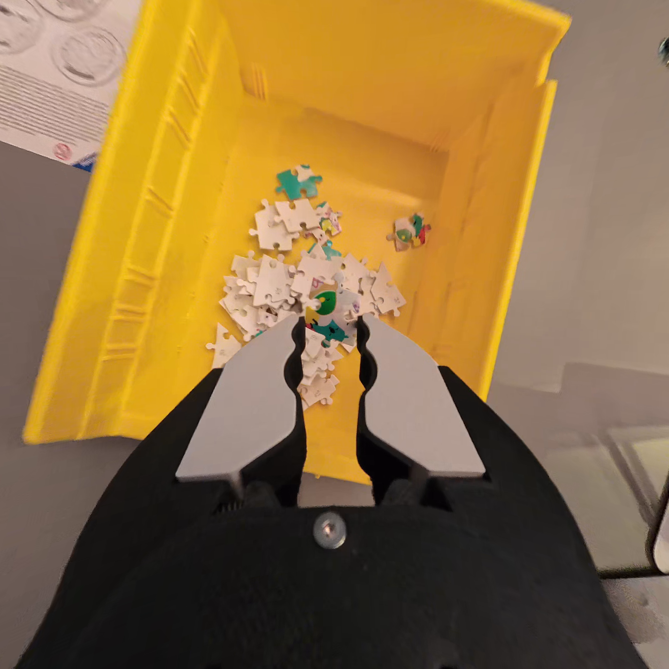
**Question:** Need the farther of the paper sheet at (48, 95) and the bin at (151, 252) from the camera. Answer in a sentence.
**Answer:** The paper sheet, it's more distant.

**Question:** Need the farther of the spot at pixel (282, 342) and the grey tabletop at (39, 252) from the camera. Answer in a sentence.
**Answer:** The grey tabletop at (39, 252), it's more distant.

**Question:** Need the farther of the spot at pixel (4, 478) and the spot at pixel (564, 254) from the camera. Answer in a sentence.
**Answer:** The spot at pixel (564, 254), it's more distant.

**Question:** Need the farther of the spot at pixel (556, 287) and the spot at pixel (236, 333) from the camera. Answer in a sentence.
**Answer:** The spot at pixel (556, 287), it's more distant.

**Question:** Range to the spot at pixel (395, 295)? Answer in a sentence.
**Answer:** It's about 9.4 inches away.

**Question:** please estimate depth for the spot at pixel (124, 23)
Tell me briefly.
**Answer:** Around 8.9 inches.

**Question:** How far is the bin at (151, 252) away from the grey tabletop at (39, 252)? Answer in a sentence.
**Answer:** It comes to 5.2 inches.

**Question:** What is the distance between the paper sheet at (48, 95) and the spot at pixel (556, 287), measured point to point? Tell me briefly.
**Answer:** About 18.4 inches.

